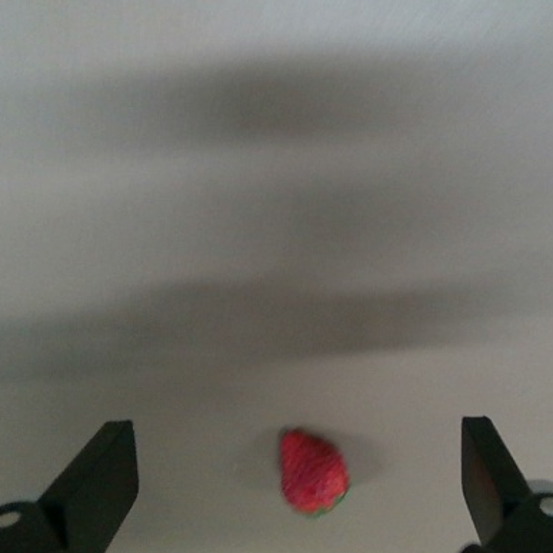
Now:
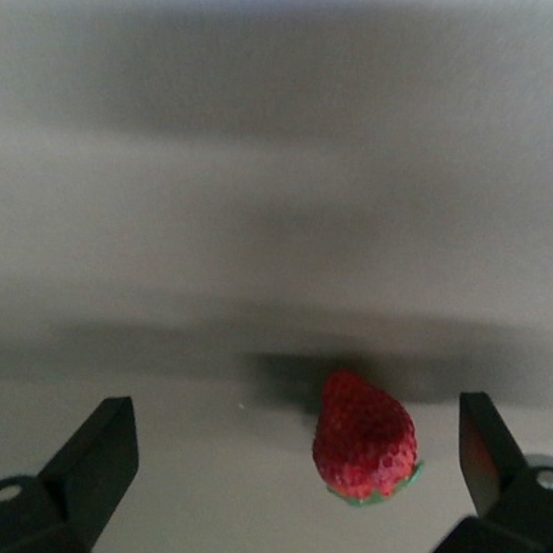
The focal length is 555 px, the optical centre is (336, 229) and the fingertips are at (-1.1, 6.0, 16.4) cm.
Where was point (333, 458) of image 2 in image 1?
[290, 487]
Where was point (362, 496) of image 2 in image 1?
[312, 511]
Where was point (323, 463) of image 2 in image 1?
[284, 490]
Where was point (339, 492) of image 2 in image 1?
[297, 509]
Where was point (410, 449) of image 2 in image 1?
[343, 475]
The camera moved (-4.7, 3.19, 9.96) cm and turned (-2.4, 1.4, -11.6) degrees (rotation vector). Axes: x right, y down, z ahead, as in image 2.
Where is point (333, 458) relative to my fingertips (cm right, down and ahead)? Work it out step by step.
Same point in image 1: (290, 487)
Lens distortion: small
Corrected for the turn = (290, 487) rotated by (2.4, -1.4, 11.6) degrees = (229, 445)
Disparity in x = 229 − 333 = -104 px
Pixels from centre = 229 − 336 = -107 px
Depth = (focal length × move right − pixels from centre × move ahead) ÷ disparity = (555 × (-4.7) − (-107) × 9.96) ÷ (-104) = (-2608.5 − (-1065.72)) ÷ (-104) = -1542.78 ÷ (-104) = 14.8 cm
Right of the camera = (x − centre x) × depth ÷ focal length = (333 − 336) × 14.8 ÷ 555 = -0.1 cm
Down from the camera = (y − centre y) × depth ÷ focal length = (458 − 229) × 14.8 ÷ 555 = 6.1 cm
From the fingertips = (right, down, depth) − fingertips = (-0.1, 6.1, 14.8) − (-1.1, 6.0, 16.4) = (1.0, 0.1, -1.6) cm
Would closing now pinch that exact spot? yes
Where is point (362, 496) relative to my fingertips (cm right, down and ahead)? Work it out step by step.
Same point in image 1: (312, 511)
Lens distortion: small
Corrected for the turn = (312, 511) rotated by (2.4, -1.4, 11.6) degrees = (246, 471)
Disparity in x = 246 − 362 = -116 px
Pixels from centre = 246 − 336 = -90 px
Depth = (focal length × move right − pixels from centre × move ahead) ÷ disparity = (555 × (-4.7) − (-90) × 9.96) ÷ (-116) = (-2608.5 − (-896.4)) ÷ (-116) = -1712.1 ÷ (-116) = 14.8 cm
Right of the camera = (x − centre x) × depth ÷ focal length = (362 − 336) × 14.8 ÷ 555 = 0.7 cm
Down from the camera = (y − centre y) × depth ÷ focal length = (496 − 229) × 14.8 ÷ 555 = 7.1 cm
From the fingertips = (right, down, depth) − fingertips = (0.7, 7.1, 14.8) − (-1.1, 6.0, 16.4) = (1.8, 1.1, -1.6) cm
Would closing now pinch that exact spot? yes
